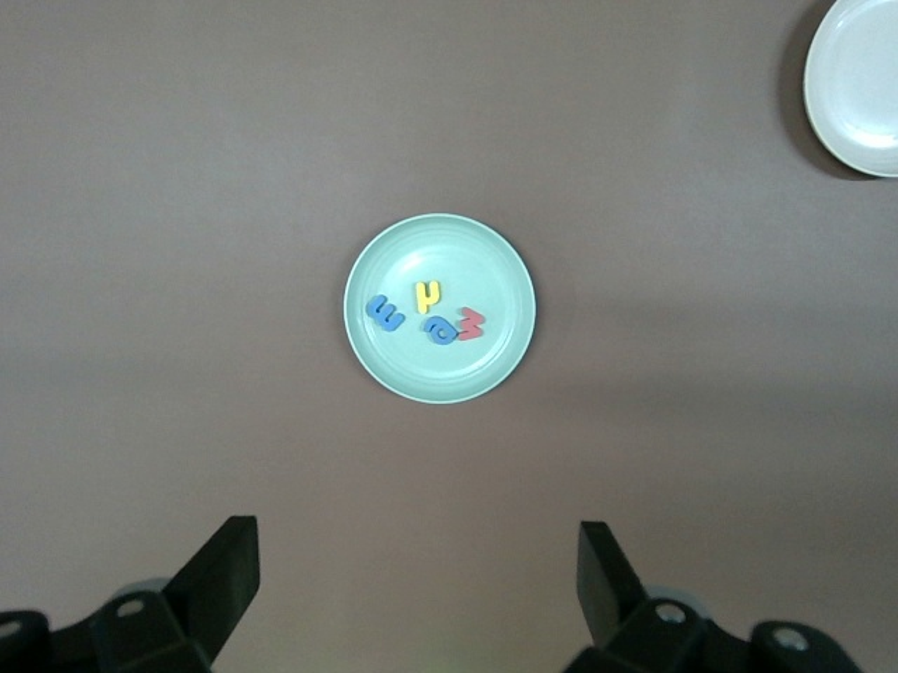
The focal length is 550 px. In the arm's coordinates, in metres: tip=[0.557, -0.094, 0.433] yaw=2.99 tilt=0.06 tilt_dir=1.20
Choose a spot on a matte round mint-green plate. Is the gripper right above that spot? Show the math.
Matte round mint-green plate: pixel (428, 349)
Going straight down, the gripper lands at: (449, 340)
Gap right in the picture ~ -0.023 m
Gap up in the picture ~ -0.011 m
Picture right, in the arm's axes = (cos(yaw), sin(yaw)) = (cos(2.99), sin(2.99)) = (-0.989, 0.151)
Picture up, in the arm's axes = (-sin(yaw), cos(yaw)) = (-0.151, -0.989)
Move = gap right * picture right + gap up * picture up = -0.023 * (-0.989, 0.151) + (-0.011) * (-0.151, -0.989) = (0.024, 0.007) m
Goal = tip + move = (0.557, -0.094) + (0.024, 0.007) = (0.581, -0.087) m
Length of the move = sqrt(0.024**2 + 0.007**2) = 0.025 m
Lined up (within 0.02 m)? 0.025 >= 0.02, so no
